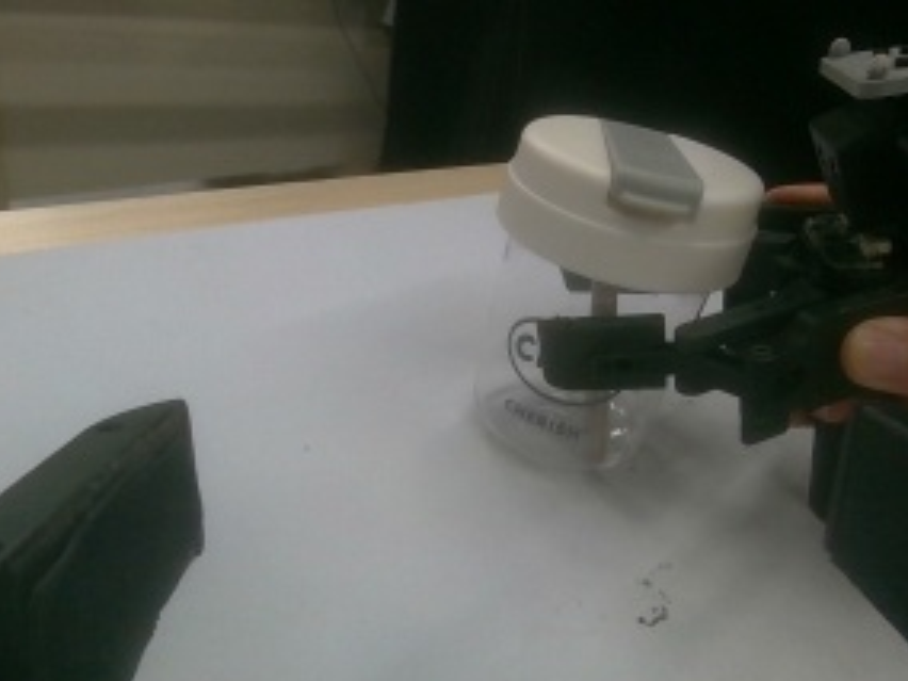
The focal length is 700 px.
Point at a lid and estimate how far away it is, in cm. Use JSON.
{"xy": [628, 199], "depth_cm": 18.9}
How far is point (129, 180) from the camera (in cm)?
151.7
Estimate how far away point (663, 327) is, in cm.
21.0
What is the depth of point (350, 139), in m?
1.80
